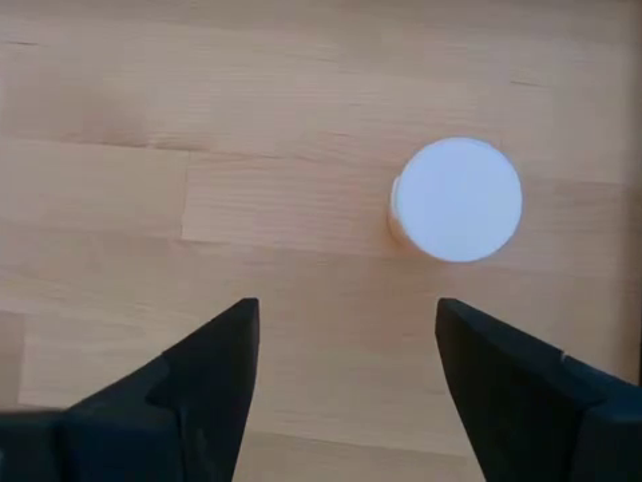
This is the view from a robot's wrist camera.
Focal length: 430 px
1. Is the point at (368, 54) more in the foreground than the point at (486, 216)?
no
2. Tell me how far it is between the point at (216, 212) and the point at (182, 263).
0.032 m
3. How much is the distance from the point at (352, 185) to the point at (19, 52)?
0.198 m
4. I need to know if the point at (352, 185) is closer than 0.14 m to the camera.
no
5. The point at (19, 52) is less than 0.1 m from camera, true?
no
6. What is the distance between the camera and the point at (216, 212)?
0.225 m
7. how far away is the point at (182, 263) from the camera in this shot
0.225 m
